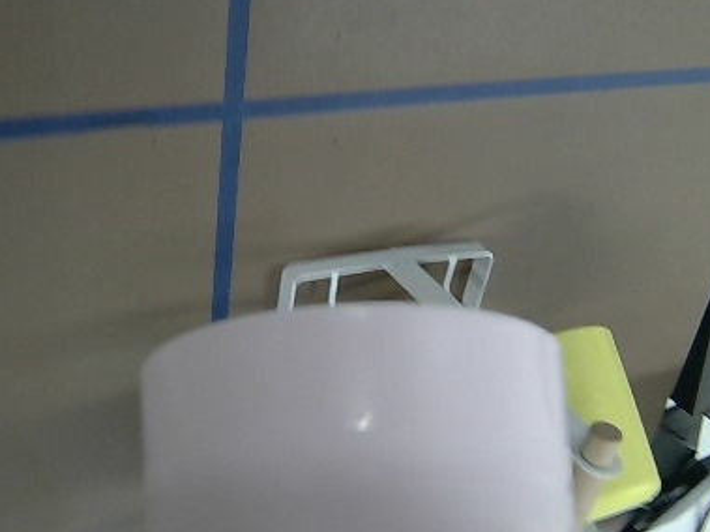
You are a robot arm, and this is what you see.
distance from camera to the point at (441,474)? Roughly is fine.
5 in
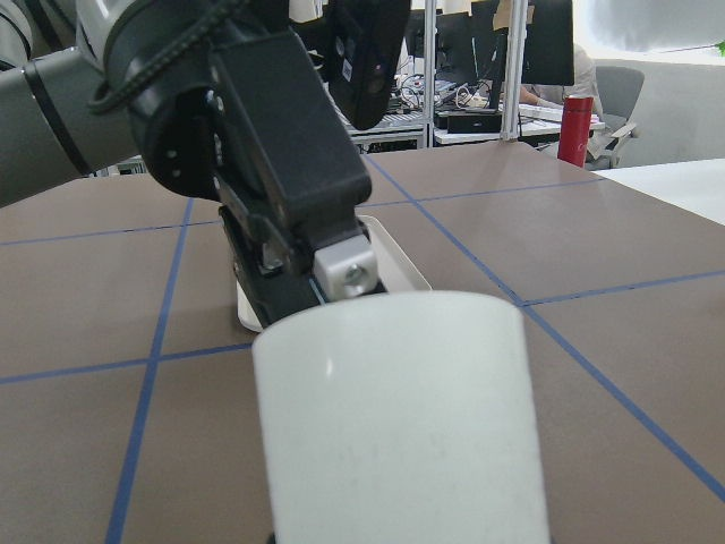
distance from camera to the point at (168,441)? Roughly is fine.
16 in
